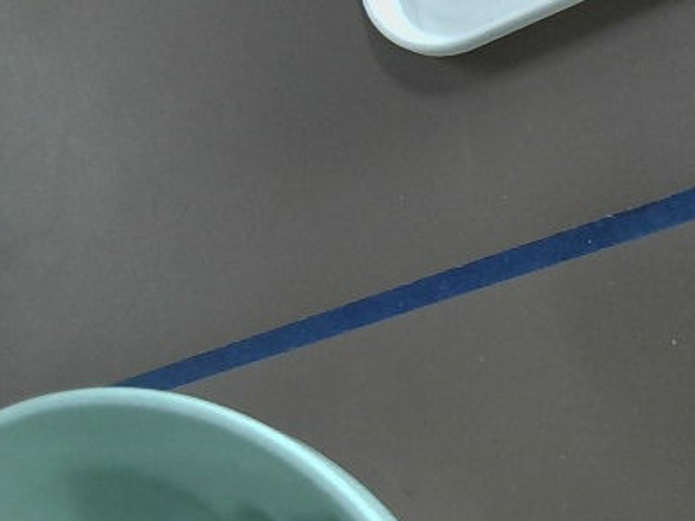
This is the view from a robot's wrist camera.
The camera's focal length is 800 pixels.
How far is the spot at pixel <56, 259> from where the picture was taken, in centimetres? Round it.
Depth: 37 centimetres.
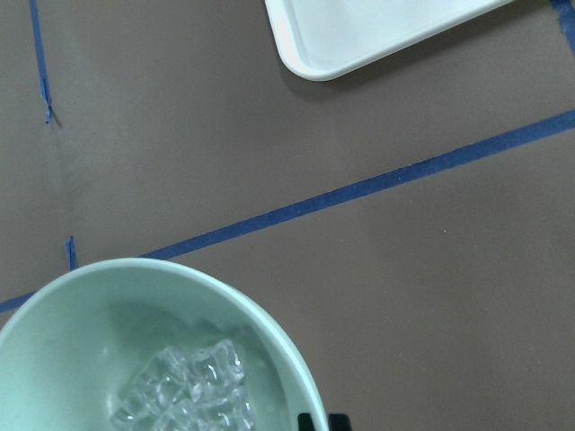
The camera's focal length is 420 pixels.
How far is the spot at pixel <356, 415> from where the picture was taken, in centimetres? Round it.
Depth: 26 centimetres.
